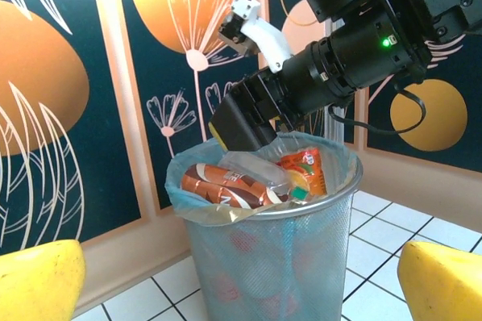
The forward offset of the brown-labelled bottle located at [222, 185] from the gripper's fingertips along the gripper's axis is 24.6 cm.
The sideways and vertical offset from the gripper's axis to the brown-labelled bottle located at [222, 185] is 1.9 cm to the left and 14.4 cm down.
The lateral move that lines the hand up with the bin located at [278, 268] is 4.5 cm to the right.
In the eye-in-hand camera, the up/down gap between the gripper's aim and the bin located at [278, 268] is 21.4 cm down.
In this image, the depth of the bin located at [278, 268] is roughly 35.5 cm.
